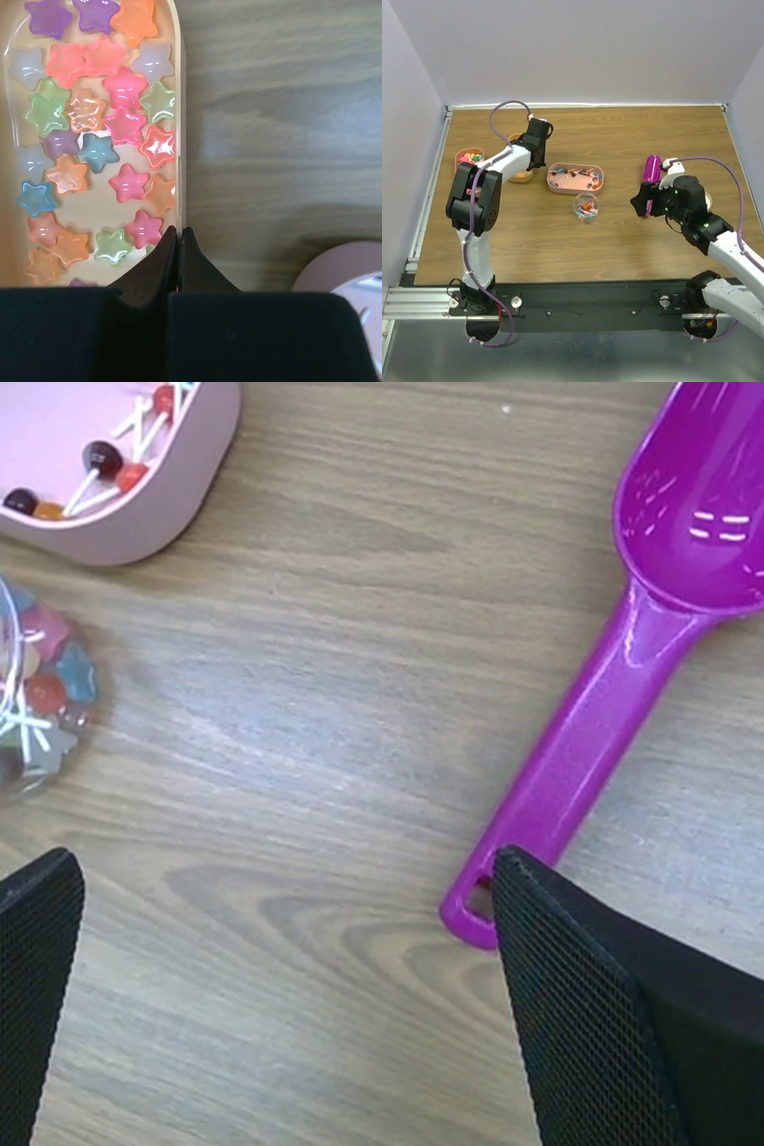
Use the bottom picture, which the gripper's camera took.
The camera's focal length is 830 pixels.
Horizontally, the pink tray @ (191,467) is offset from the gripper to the left.
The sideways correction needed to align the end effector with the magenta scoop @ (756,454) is thirteen centimetres to the right.
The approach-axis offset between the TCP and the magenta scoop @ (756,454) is thirteen centimetres.
